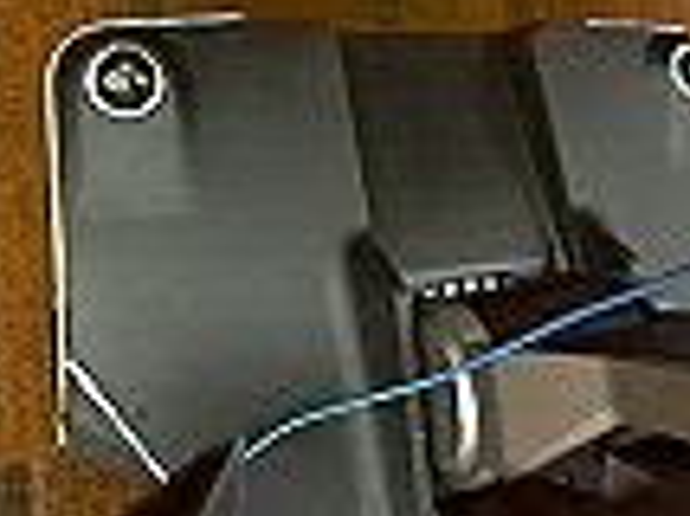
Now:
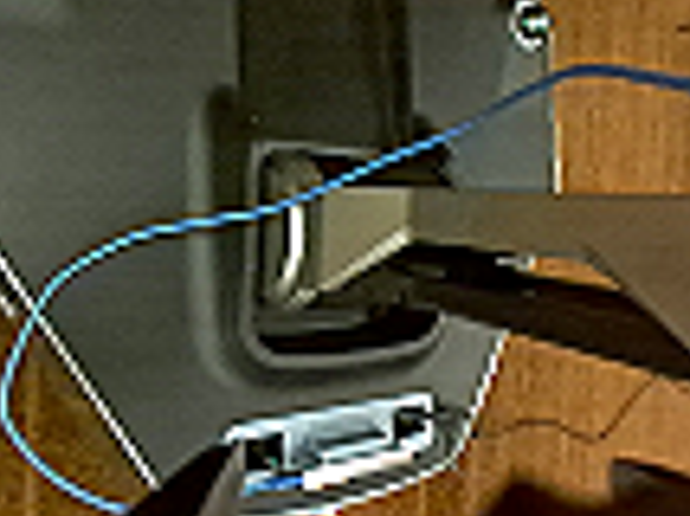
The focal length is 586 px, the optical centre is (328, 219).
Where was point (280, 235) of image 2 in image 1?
[447, 400]
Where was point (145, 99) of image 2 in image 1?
[278, 266]
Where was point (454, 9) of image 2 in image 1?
[598, 77]
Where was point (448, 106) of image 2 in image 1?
[612, 189]
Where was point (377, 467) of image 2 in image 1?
out of view
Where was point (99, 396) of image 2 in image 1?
out of view
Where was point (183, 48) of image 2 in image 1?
[309, 201]
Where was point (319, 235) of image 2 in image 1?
[494, 404]
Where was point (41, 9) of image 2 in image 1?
[167, 198]
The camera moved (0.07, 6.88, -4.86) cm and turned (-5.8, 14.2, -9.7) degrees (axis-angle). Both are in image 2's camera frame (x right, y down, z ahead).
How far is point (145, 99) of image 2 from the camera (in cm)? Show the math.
Same point in image 1: (278, 266)
Lens distortion: small
With the camera's turn undone = (278, 266) rotated by (5.8, -14.2, 9.7) degrees = (124, 185)
Parallax in y = 185 - 99 = 86 px
Pixels from centre = 185 - 219 = -34 px
Depth = (focal length * move down - pixels from centre * move ahead) / parallax = (586 * 6.88 - (-34) * (-4.86)) / 86 = (4031.68 - 165.24) / 86 = 3866.44 / 86 = 45.0 cm
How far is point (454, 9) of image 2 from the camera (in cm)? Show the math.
Same point in image 1: (598, 77)
Lens distortion: small
With the camera's turn undone = (598, 77) rotated by (5.8, -14.2, 9.7) degrees = (465, 61)
Parallax in y = 61 - 9 = 52 px
Pixels from centre = 61 - 219 = -158 px
Depth = (focal length * move down - pixels from centre * move ahead) / parallax = (586 * 6.88 - (-158) * (-4.86)) / 52 = (4031.68 - 767.88) / 52 = 3263.8 / 52 = 62.8 cm
